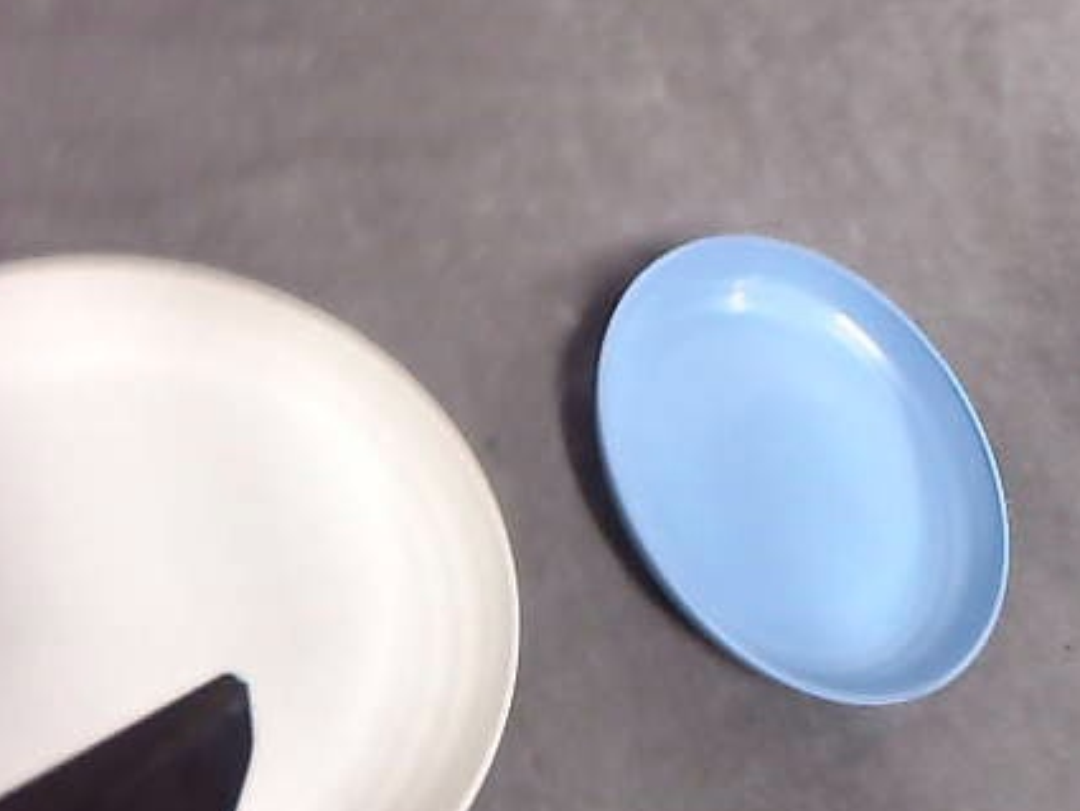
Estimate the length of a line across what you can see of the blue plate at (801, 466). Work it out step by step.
True size ~ 19.5 cm
Edges: (689, 245), (914, 696)
Size in pixels = sqrt((914 - 689)**2 + (696 - 245)**2) = 504 px
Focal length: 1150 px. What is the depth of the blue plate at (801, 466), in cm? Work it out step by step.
Distance from the camera = focal length * true size / size in pixels = 1150 * 19.5 / 504 = 44.5 cm
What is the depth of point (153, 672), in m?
0.318
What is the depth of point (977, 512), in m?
0.499
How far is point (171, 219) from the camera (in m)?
0.380
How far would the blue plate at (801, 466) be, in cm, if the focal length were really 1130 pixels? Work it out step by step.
Distance from the camera = focal length * true size / size in pixels = 1130 * 19.5 / 504 = 43.7 cm
